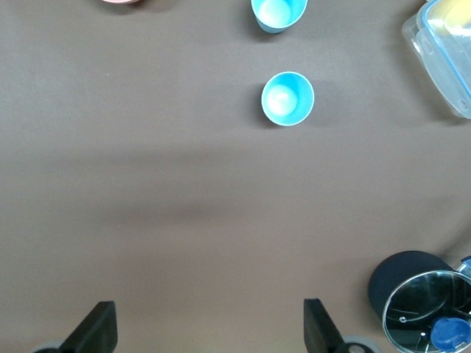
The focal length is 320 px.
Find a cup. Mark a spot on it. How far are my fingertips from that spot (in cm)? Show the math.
Where the fingertips would meet: pixel (211, 303), depth ≈ 16.4 cm
Cup: pixel (278, 8), depth ≈ 51.1 cm
Ahead = object depth − fingertip depth = 51.1 − 16.4 = 34.7 cm
Right of the fingertips ≈ 8.5 cm
Down from the fingertips ≈ -34.8 cm
Straight-line distance = √(ahead² + right² + down²) = √(34.7² + 8.5² + (-34.8)²) = 49.9 cm
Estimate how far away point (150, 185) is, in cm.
59.3
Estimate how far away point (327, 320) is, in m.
0.127
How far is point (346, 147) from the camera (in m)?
0.560
